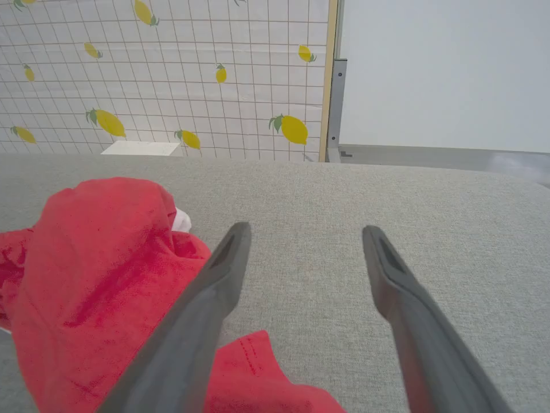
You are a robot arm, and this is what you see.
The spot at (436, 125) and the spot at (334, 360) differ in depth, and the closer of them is the spot at (334, 360).
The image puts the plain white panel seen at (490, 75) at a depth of 33.9 inches.
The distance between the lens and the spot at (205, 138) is 36.6 inches.
